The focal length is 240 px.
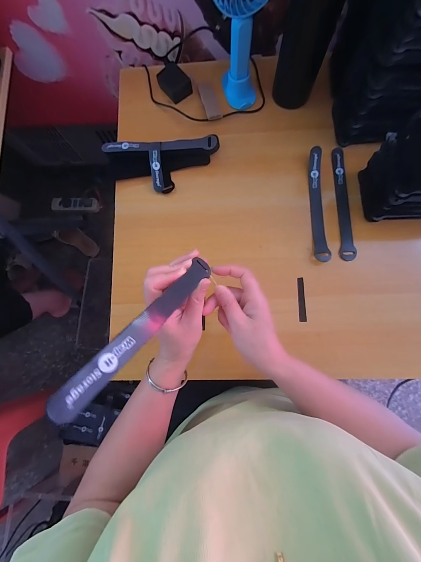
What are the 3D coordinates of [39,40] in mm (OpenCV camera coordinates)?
(-354, -500, 490)

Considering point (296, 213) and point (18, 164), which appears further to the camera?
point (18, 164)

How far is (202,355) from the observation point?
0.406 m

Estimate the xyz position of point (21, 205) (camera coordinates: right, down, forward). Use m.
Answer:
(-0.810, -0.325, 1.011)

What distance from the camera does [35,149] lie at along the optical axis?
37.45 inches

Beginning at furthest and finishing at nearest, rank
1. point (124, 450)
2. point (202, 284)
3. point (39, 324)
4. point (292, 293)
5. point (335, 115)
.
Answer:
point (39, 324), point (335, 115), point (292, 293), point (124, 450), point (202, 284)

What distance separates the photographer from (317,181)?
16.42 inches

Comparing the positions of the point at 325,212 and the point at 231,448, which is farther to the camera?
the point at 325,212

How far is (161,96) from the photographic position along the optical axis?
1.579 ft

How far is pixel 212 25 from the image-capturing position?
1.505 feet

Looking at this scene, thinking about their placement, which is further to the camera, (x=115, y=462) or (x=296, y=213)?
(x=296, y=213)

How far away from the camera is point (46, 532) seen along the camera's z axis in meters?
0.235

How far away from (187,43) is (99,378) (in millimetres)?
650

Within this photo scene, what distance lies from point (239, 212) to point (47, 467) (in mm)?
1145

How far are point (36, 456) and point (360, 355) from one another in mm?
1155

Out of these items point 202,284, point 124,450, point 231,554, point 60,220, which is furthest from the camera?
point 60,220

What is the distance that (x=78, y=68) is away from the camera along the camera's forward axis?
541 millimetres

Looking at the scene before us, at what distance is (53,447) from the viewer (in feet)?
2.898

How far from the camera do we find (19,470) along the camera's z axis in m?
0.892

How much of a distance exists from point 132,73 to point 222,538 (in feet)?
2.360

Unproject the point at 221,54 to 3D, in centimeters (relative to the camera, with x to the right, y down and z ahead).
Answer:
(2.3, -48.2, 50.2)

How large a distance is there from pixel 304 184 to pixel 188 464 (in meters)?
0.436

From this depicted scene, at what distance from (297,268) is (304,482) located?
280mm
